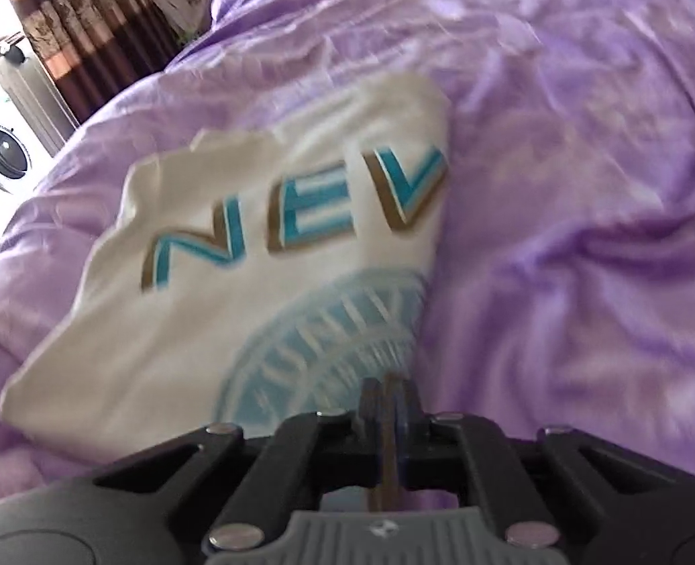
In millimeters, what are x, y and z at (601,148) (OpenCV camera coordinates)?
(166, -88, 291)

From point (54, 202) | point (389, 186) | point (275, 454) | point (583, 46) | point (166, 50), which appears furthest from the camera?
point (166, 50)

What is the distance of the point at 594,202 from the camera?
261 millimetres

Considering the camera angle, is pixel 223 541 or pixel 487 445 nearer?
pixel 223 541

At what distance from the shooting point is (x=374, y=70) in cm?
44.0

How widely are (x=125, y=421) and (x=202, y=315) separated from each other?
71mm

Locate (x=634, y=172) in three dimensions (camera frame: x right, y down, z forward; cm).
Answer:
(17.4, -6.7, 26.4)

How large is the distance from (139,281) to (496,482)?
0.890 feet

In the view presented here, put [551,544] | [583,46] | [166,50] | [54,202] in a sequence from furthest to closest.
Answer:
[166,50] → [54,202] → [583,46] → [551,544]

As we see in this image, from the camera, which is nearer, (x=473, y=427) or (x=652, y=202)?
(x=473, y=427)

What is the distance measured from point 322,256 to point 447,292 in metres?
0.070

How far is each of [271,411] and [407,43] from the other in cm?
38.8

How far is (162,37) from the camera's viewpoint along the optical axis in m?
1.718

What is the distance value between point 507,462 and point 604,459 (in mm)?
18

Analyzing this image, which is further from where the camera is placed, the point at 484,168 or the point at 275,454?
the point at 484,168

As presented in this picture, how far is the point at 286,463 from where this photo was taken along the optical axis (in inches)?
3.07

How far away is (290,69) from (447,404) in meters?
0.417

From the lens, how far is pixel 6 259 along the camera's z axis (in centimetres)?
40.2

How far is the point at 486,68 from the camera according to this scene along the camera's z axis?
390 mm

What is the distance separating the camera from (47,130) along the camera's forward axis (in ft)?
5.734

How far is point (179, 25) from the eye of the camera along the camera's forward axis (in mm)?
1745

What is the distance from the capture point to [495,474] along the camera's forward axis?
0.236ft

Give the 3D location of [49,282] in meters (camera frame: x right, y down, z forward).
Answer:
(-0.251, 0.001, 0.368)
